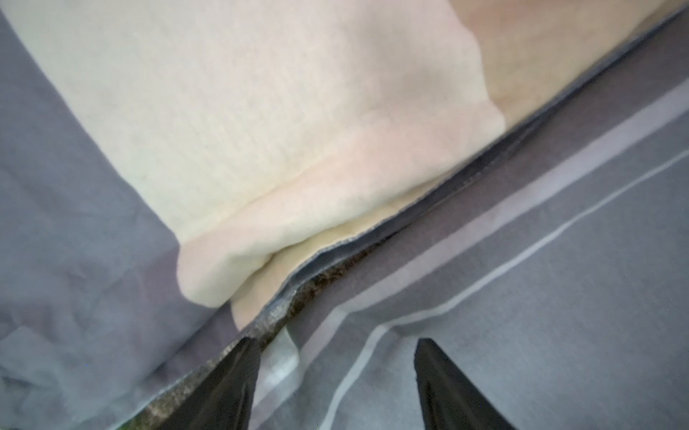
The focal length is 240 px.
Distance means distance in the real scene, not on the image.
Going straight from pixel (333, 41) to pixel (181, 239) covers 7.8 centimetres.
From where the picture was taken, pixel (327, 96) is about 7.4 centimetres away.
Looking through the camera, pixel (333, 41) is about 6.9 centimetres away.
